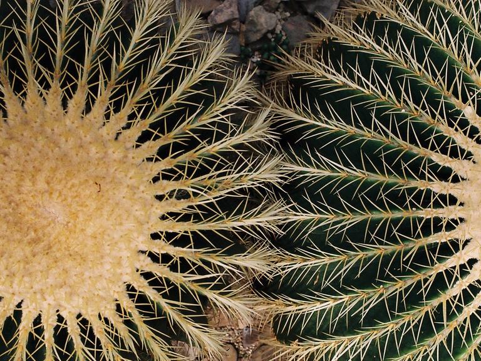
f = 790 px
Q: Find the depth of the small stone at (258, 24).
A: about 101.0cm
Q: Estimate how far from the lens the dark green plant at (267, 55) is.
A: about 101.6cm
